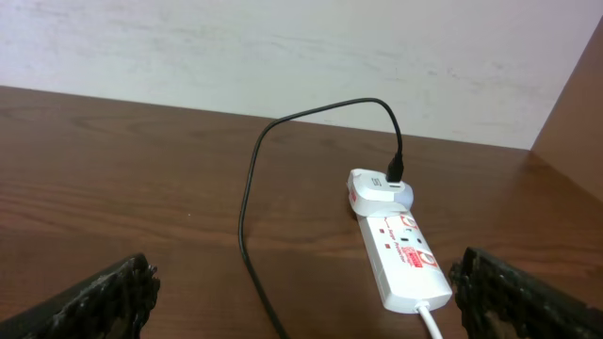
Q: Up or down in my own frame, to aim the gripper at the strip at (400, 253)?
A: down
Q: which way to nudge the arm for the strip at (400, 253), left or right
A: right
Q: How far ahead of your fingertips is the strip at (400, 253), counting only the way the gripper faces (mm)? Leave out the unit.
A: 165
